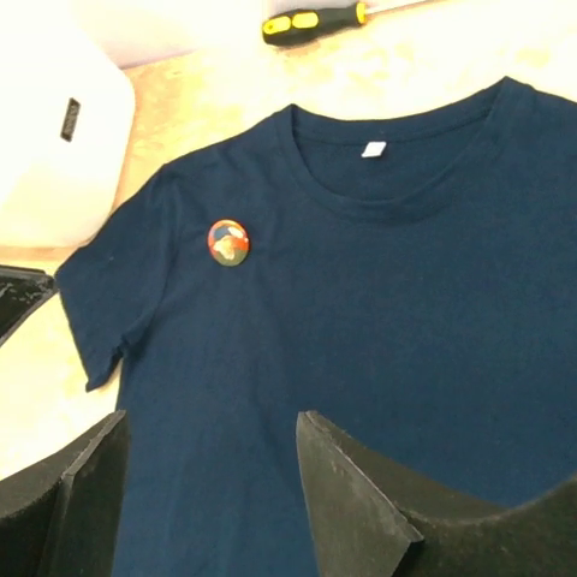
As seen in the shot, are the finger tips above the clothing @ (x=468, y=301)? No
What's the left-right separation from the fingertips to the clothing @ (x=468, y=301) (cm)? right 18.2
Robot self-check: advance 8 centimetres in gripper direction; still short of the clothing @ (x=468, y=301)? Yes
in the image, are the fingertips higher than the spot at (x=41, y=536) Yes
